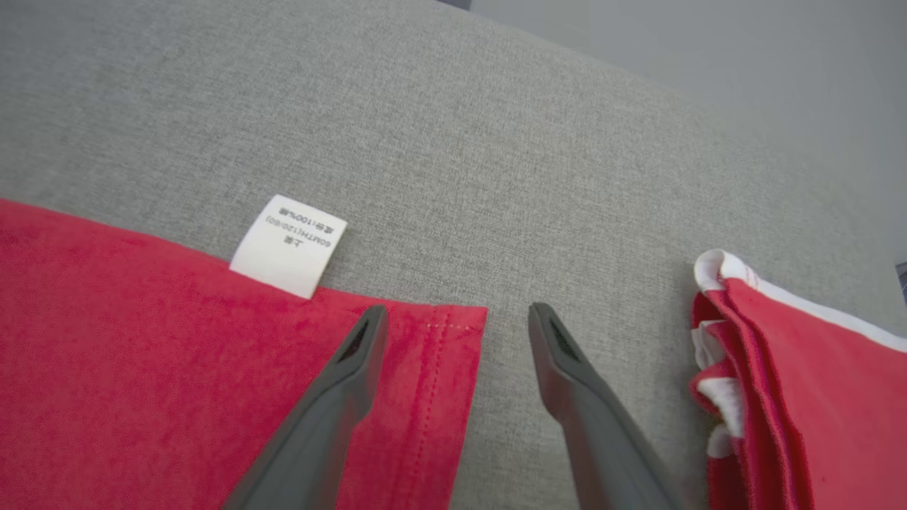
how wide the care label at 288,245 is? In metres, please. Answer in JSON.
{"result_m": 0.026}
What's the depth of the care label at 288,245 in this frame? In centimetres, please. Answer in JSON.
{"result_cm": 11.1}
